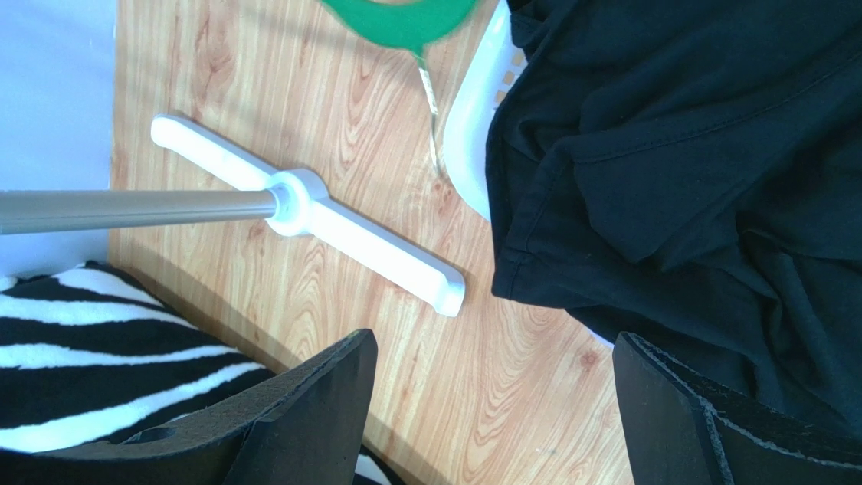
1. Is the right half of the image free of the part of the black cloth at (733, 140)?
no
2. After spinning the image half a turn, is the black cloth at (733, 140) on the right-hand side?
no
